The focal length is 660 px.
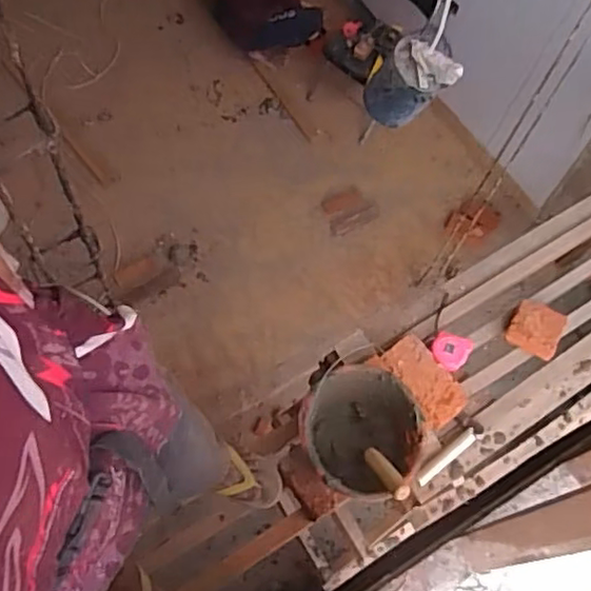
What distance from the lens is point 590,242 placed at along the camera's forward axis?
1.831 m

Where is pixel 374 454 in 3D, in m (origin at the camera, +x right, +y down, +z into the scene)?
(0.153, 0.309, 1.291)

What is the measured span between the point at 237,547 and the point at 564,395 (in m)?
0.868

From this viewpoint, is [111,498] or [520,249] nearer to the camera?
[111,498]

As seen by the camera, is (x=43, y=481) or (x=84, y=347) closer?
(x=43, y=481)

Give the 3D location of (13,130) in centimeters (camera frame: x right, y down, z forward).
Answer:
(-45.6, -26.7, 104.9)

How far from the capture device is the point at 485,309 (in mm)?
1731

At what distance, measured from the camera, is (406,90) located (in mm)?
1517

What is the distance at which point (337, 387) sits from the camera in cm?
137.3

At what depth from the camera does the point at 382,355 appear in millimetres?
1541

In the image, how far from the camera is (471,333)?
1.701 meters

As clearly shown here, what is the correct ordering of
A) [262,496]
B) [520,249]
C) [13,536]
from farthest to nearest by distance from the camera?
1. [520,249]
2. [262,496]
3. [13,536]

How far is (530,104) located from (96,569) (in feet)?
7.938

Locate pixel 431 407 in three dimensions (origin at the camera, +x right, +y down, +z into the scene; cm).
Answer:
(31.2, 25.7, 153.5)

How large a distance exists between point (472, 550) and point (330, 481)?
158.5 centimetres

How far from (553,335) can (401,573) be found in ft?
4.856

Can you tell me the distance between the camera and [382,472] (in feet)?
4.095

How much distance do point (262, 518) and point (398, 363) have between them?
46.2 centimetres

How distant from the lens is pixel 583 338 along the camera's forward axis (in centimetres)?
169.8

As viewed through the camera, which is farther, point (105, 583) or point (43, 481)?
point (105, 583)

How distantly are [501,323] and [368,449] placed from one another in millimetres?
590

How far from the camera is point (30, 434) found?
324 mm

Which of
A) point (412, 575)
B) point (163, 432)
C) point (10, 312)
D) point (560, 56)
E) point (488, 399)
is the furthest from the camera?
point (412, 575)
